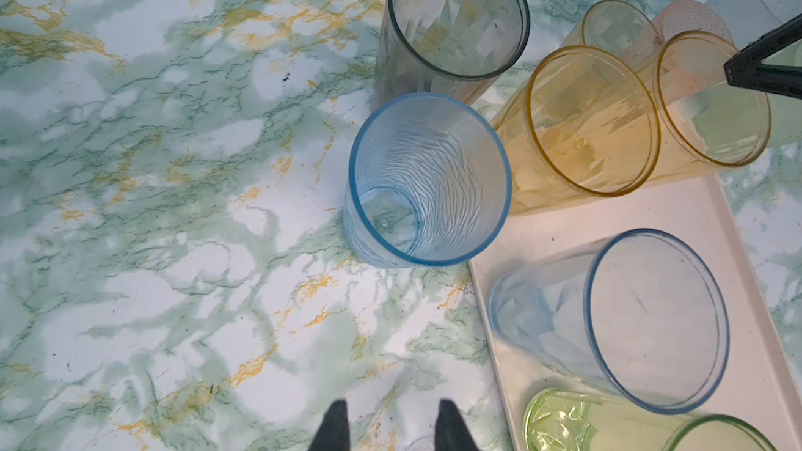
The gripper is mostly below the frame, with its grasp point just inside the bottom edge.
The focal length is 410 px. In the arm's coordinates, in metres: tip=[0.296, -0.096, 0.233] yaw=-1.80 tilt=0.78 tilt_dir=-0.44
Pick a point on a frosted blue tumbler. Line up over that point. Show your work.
Frosted blue tumbler: at (427, 203)
Going straight down, the gripper lands at: (324, 350)
Offset right in the picture ≈ 0.072 m
Offset up in the picture ≈ 0.100 m
Picture right, in the arm's axes = (cos(yaw), sin(yaw)) = (cos(-1.80), sin(-1.80)) = (-0.227, -0.974)
Picture up, in the arm's axes = (-sin(yaw), cos(yaw)) = (0.974, -0.227)
Move = offset right · picture right + offset up · picture up = 0.072 · (-0.227, -0.974) + 0.100 · (0.974, -0.227) = (0.081, -0.093) m
New position = tip + move = (0.296, -0.096) + (0.081, -0.093) = (0.377, -0.189) m
Length of the move = √(0.081² + (-0.093)²) = 0.123 m
Lined up to begin with (within 0.02 m)? 0.123 ≥ 0.02, so no
